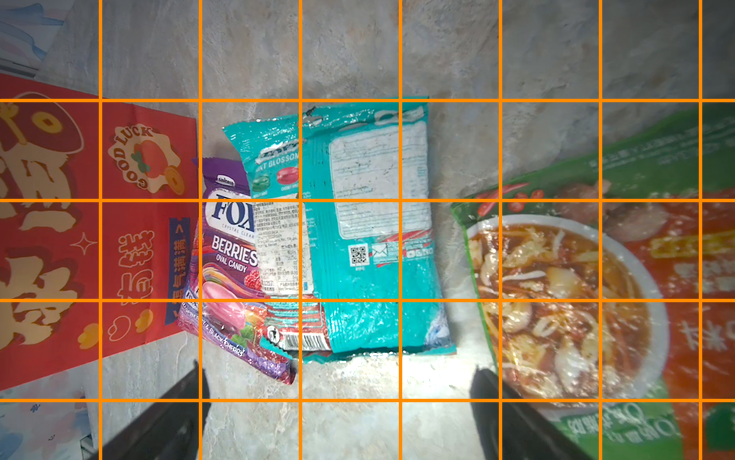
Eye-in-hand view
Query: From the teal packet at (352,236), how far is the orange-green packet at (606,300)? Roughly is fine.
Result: roughly 12 cm
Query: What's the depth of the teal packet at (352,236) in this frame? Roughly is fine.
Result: roughly 16 cm
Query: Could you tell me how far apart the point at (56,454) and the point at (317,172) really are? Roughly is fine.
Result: roughly 81 cm
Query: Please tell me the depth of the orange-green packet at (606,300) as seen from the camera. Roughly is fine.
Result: roughly 14 cm
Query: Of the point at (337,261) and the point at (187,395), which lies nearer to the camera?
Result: the point at (187,395)
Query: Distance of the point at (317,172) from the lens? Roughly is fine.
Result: roughly 17 cm
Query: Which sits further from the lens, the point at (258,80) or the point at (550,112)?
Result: the point at (258,80)
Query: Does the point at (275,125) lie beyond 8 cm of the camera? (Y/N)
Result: Y
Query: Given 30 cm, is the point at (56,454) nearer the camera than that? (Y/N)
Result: N
